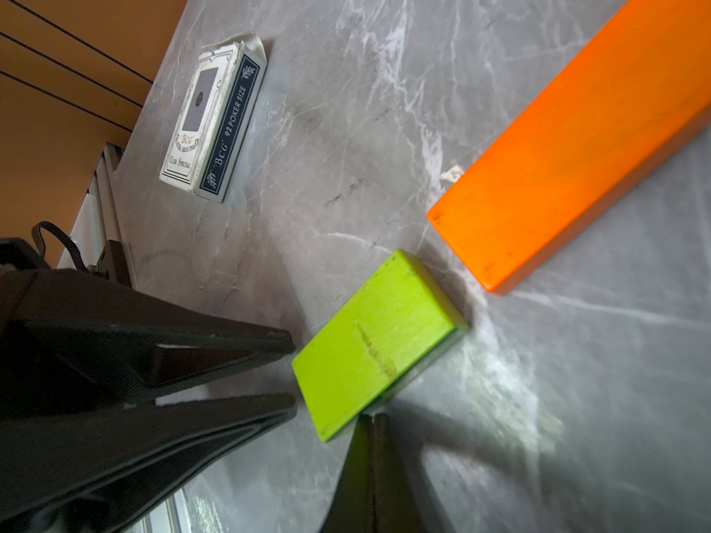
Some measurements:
What's the camera's distance to point (119, 469) (mm)? Digits only.
87

Tell me the distance between the camera and point (335, 130). Give it in mm. Digits only.
143

From where this photo was taken, how far away is point (150, 484) (mm)? Digits only.
108

How far is point (43, 486) from me, looking through this camera (mm)? Digits only.
74

dist point (335, 130) to point (150, 484) (mm)? Digits only.
148

